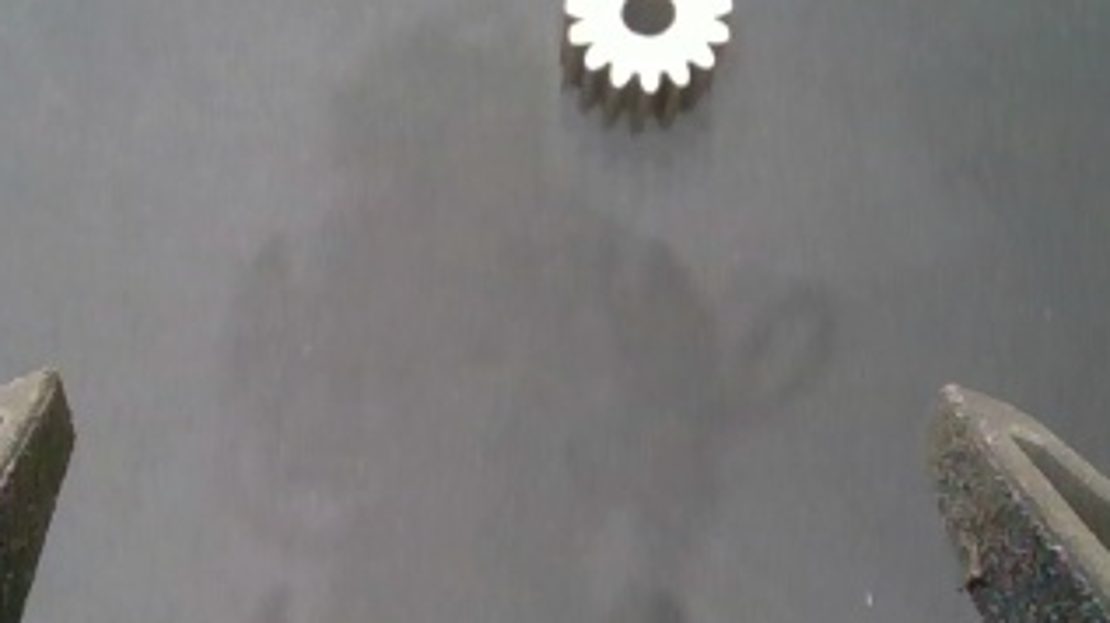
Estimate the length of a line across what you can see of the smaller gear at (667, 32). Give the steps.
Physical span ≈ 4.1 cm
Opposite edges: (567, 24), (727, 38)
Span in pixels = √((727 - 567)² + (38 - 24)²) = 161 px
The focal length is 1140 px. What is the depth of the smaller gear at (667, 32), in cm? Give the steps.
Depth = focal length · physical span / span in pixels = 1140 · 4.1 / 161 = 29.0 cm
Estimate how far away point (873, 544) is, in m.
0.295
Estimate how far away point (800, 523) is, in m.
0.297
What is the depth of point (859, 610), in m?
0.293
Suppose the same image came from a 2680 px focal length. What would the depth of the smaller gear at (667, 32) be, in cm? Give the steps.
Depth = focal length · physical span / span in pixels = 2680 · 4.1 / 161 = 68.2 cm
